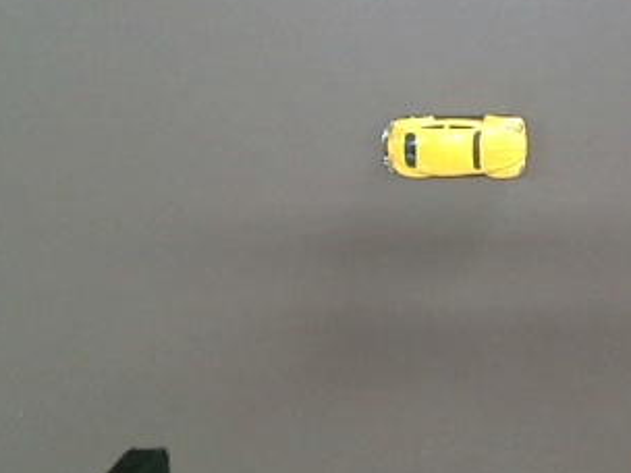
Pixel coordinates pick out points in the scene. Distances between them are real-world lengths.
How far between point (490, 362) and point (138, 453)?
1.602 feet

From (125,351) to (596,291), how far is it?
0.394 metres

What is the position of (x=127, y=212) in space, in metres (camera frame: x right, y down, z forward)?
(-0.148, -0.021, 0.689)

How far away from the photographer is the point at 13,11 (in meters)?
0.667

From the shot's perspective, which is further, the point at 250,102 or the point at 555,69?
the point at 250,102

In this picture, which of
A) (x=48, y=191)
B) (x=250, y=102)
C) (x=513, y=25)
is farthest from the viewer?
(x=48, y=191)

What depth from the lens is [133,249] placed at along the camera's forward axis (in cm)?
69.7

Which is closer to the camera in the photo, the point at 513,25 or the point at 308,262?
the point at 513,25

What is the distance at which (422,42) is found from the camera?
607 mm

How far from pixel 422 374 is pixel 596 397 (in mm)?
145

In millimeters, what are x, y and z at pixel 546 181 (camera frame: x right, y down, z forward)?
(182, -43, 614)

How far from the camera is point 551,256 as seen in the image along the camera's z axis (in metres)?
0.627

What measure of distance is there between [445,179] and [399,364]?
0.160m

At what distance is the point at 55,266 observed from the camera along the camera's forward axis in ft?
2.343

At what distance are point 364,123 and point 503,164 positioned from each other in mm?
115

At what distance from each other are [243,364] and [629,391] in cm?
32.1

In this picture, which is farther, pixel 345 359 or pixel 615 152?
pixel 345 359

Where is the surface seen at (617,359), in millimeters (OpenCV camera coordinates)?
(246, 102, 637)

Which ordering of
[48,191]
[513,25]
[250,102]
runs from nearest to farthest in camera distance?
[513,25] → [250,102] → [48,191]

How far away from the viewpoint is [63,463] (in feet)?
2.488

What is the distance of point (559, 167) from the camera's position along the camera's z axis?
1.997ft

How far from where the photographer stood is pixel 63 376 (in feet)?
2.420

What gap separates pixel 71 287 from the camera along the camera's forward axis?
0.716 m
